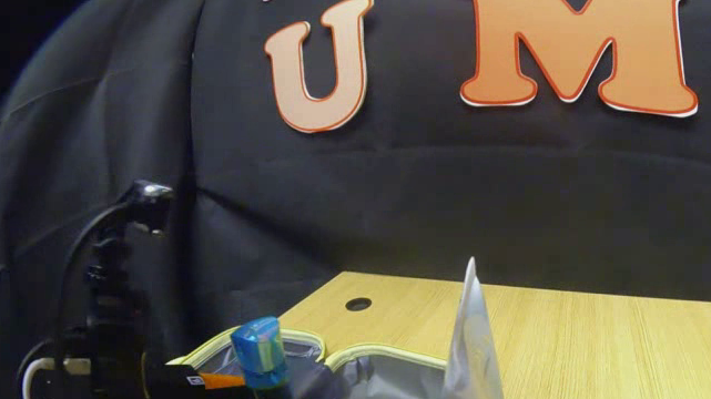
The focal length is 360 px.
Question: Camera distance of the surface at <680, 79>? (in cm) Format: JSON
Answer: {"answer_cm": 32.0}

Question: From the camera's point of view, is the surface at <699, 133> more than 80 centimetres away? Format: JSON
Answer: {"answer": false}

Question: In this photo, does the surface at <574, 186> lie less than 21 centimetres from the point the shot was taken from? Format: JSON
Answer: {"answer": false}

Question: In this picture, how far from the camera is the surface at <688, 228>? (in cm) Format: JSON
Answer: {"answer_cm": 36.6}

Question: Which is nearest the camera out of the surface at <368, 385> and the surface at <457, 37>? Format: JSON
Answer: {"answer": "surface at <368, 385>"}

